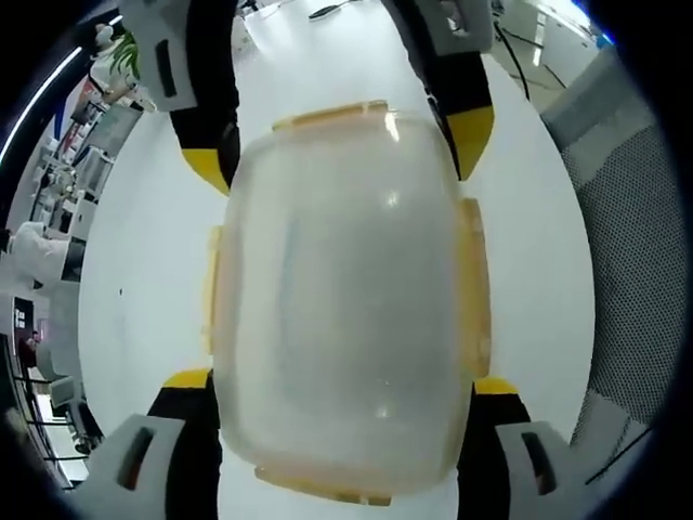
Q1. How distant is the spot at x=208, y=173 from the spot at x=270, y=102?
A) 7.3 cm
B) 4.2 cm
C) 12.6 cm
D) 21.8 cm
A1. D) 21.8 cm

Q2. How distant is the spot at x=153, y=343 from the spot at x=520, y=237?
A) 68.0 cm
B) 38.9 cm
A2. B) 38.9 cm

Q3. How distant is the spot at x=170, y=297 from the spot at x=262, y=126?
A) 43.1 cm
B) 22.1 cm
A3. B) 22.1 cm

Q4. what is distance of the spot at x=520, y=237 to the camera
A) 55.4 cm
B) 13.0 cm
C) 114.5 cm
D) 26.8 cm
A4. B) 13.0 cm

